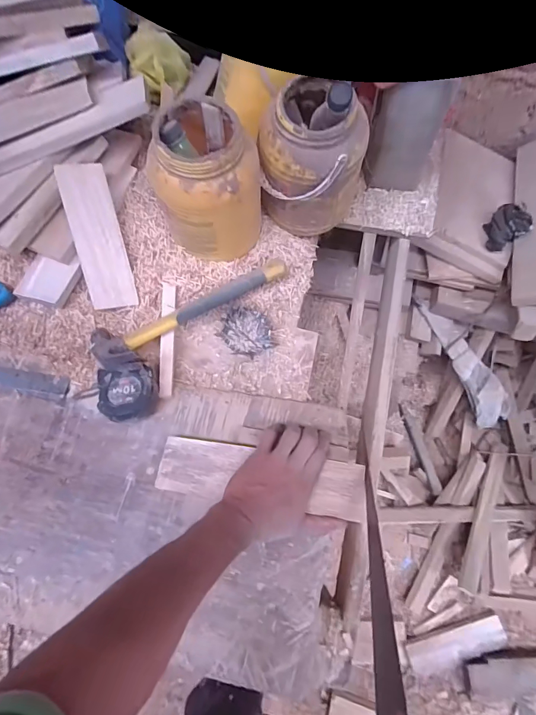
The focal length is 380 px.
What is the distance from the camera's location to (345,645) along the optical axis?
520 millimetres

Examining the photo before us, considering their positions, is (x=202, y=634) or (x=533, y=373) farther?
(x=533, y=373)

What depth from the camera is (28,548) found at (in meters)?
0.526

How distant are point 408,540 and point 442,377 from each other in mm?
477

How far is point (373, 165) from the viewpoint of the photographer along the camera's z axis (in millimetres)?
667

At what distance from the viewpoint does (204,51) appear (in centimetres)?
77.4

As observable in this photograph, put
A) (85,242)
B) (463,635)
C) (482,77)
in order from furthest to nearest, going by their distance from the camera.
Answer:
(463,635), (482,77), (85,242)

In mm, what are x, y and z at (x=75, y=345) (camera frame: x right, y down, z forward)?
(-316, -20, 631)

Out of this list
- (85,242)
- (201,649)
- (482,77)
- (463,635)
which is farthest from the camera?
(463,635)

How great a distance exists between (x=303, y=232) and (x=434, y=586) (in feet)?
3.199

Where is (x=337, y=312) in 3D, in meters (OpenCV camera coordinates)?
(0.187, -0.120, 1.034)

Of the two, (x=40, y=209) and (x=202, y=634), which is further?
(x=40, y=209)

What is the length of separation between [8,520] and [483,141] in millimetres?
1233

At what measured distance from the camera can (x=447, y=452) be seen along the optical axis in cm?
116.8

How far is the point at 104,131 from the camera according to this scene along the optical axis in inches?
25.42

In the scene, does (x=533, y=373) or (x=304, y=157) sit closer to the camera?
(x=304, y=157)

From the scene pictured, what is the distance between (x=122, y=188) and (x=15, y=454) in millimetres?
465

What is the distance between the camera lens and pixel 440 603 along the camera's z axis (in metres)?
1.013

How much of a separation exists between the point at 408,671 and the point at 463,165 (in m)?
1.269

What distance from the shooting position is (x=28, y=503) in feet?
1.779

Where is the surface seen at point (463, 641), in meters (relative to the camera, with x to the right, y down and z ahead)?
(0.505, 0.731, 0.989)

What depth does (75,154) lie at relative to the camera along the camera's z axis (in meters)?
0.636

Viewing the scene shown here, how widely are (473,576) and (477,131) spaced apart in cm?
107.5
